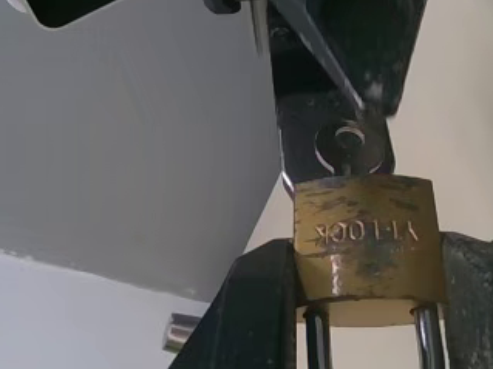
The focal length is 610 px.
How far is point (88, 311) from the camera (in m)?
0.832
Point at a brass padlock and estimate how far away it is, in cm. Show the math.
Location: (368, 243)
Endpoints: (294, 239), (439, 239)
Apparent span = 439 - 294 = 145 px
True span ≈ 2.2 cm
Depth = focal length * true span / apparent span = 610 * 2.2 / 145 = 9.3 cm
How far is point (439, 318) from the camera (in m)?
0.096
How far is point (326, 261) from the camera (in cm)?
9.2
